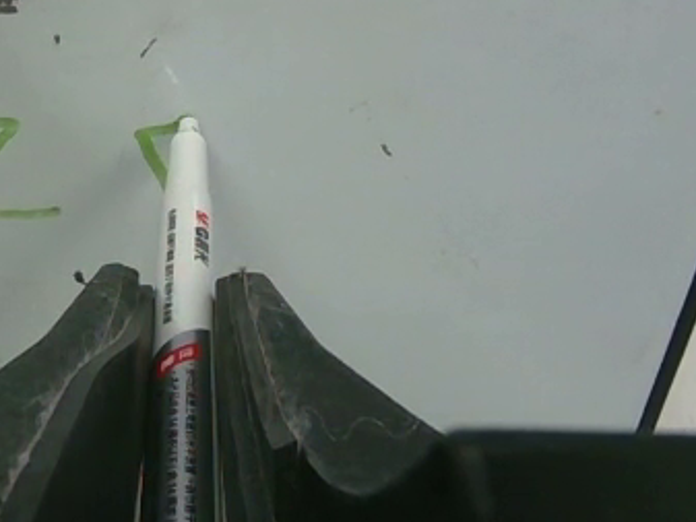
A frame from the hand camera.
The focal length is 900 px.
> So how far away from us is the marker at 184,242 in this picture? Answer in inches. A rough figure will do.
6
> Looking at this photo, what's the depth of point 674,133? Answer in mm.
226
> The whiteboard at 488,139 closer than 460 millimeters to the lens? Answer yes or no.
yes
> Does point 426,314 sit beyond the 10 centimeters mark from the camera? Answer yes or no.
yes
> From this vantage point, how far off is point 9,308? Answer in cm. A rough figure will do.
21
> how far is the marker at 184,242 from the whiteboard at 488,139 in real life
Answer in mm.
89
